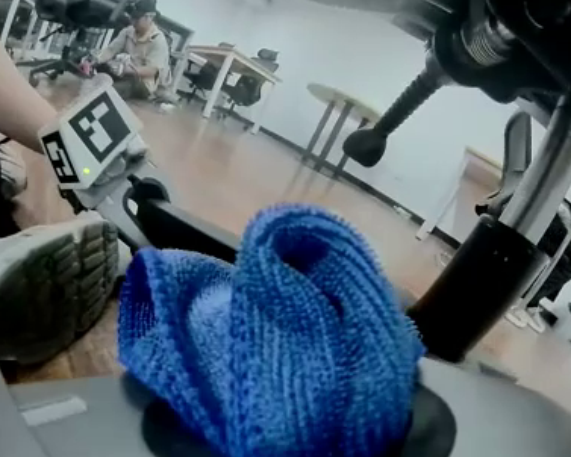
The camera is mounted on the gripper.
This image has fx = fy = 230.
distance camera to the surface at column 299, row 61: 2.80 m
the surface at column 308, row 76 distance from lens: 2.76 m
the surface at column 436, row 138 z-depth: 2.13 m
